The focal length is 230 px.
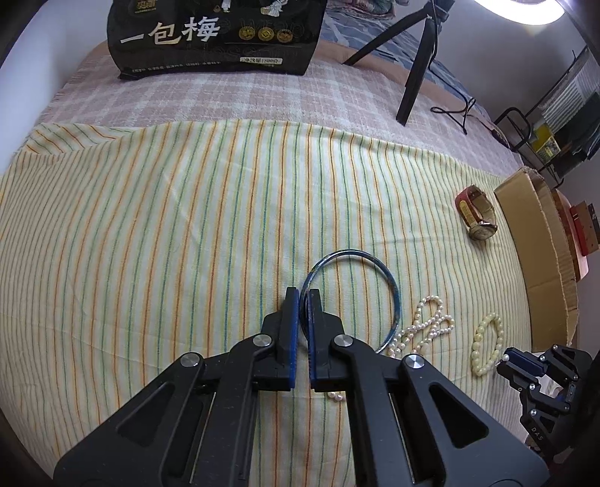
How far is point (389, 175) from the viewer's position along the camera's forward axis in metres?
0.182

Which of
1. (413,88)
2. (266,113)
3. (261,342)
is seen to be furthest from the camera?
(413,88)

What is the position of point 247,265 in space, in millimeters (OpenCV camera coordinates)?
(-29, 16, 124)

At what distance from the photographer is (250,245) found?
0.129 m

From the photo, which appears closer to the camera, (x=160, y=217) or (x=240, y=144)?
(x=160, y=217)

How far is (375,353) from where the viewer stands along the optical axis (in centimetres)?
6.8

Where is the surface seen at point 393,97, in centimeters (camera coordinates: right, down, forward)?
(12.6, -18.9, 25.6)

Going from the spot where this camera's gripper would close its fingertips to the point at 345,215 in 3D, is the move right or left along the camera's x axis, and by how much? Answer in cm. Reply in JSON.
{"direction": "right", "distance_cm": 3.0}

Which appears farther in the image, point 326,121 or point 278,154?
point 326,121

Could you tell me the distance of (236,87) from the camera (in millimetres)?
184

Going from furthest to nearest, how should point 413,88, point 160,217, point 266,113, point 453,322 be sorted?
point 413,88, point 266,113, point 453,322, point 160,217

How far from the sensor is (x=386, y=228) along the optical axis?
6.26 inches

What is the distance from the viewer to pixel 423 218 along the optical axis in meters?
0.173

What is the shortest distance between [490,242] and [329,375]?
0.245m

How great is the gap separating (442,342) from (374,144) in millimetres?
175

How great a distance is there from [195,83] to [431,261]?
0.878 ft

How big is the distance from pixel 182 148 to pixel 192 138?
0.011 meters

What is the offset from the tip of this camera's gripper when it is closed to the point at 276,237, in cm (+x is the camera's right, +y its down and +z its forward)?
(-1.4, -3.4, 0.4)

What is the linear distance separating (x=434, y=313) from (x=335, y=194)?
0.375 feet

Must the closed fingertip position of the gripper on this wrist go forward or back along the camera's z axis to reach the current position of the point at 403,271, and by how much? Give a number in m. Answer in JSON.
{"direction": "forward", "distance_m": 0.019}

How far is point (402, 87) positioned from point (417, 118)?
83mm

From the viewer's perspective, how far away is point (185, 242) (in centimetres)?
11.8

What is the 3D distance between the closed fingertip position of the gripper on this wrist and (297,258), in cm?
2.2

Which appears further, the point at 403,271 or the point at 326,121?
the point at 326,121

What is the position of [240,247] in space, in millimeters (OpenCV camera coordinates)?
(-34, 6, 127)

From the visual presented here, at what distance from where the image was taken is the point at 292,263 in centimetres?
13.2

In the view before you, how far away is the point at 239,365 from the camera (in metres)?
0.063
